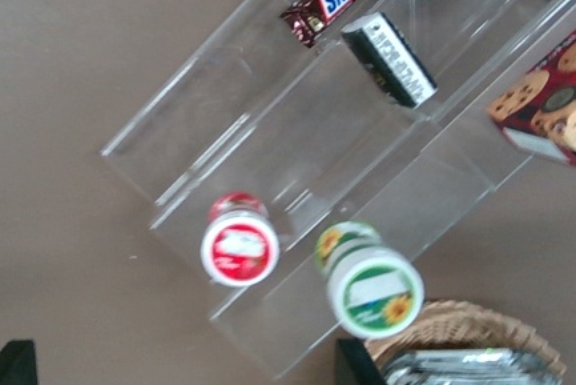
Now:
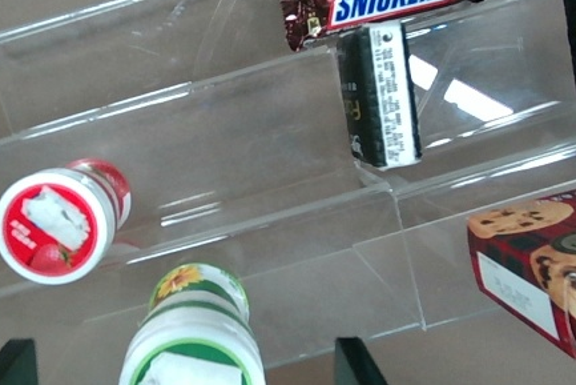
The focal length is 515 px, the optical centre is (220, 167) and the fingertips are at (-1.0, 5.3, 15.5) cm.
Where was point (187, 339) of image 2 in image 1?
[359, 271]
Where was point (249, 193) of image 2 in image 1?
[334, 163]
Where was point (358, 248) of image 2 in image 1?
[425, 152]
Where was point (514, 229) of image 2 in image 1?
[517, 107]
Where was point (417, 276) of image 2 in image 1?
[472, 160]
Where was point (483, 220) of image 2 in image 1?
[497, 107]
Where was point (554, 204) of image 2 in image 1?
[537, 74]
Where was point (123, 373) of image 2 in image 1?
[336, 306]
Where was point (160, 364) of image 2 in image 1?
[354, 290]
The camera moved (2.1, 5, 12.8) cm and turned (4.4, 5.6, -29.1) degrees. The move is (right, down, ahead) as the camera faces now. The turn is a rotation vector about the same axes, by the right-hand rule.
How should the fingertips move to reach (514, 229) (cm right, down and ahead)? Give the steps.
Match in image 1: (517, 107)
Lens distortion: small
With the camera's turn undone = (517, 107) rotated by (-4.4, -5.6, 29.1) degrees = (439, 280)
Shift in x = 439 - 514 = -75 px
Pixels from centre = 439 - 220 = 219 px
Depth = (focal length * move right - pixels from centre * move ahead) / shift = (515 * 2.1 - 219 * 12.8) / (-75) = (1081.5 - 2803.2) / (-75) = -1721.7 / (-75) = 23.0 cm
Right of the camera = (x - centre x) * depth / focal length = (514 - 220) * 23.0 / 515 = 13.1 cm
Down from the camera = (y - centre y) * depth / focal length = (229 - 167) * 23.0 / 515 = 2.8 cm
Offset = (right, down, depth) - fingertips = (13.1, 2.8, 23.0) - (-1.0, 5.3, 15.5) = (14.1, -2.5, 7.5) cm
Would closing now pinch that exact spot? no
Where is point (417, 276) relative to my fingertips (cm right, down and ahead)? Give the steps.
Match in image 1: (472, 160)
Lens distortion: small
With the camera's turn undone = (472, 160) rotated by (-4.4, -5.6, 29.1) degrees = (380, 305)
Shift in x = 380 - 417 = -37 px
Pixels from centre = 380 - 220 = 160 px
Depth = (focal length * move right - pixels from centre * move ahead) / shift = (515 * 2.1 - 160 * 12.8) / (-37) = (1081.5 - 2048) / (-37) = -966.5 / (-37) = 26.1 cm
Right of the camera = (x - centre x) * depth / focal length = (417 - 220) * 26.1 / 515 = 10.0 cm
Down from the camera = (y - centre y) * depth / focal length = (276 - 167) * 26.1 / 515 = 5.5 cm
Offset = (right, down, depth) - fingertips = (10.0, 5.5, 26.1) - (-1.0, 5.3, 15.5) = (11.0, 0.2, 10.6) cm
Would closing now pinch that exact spot? no
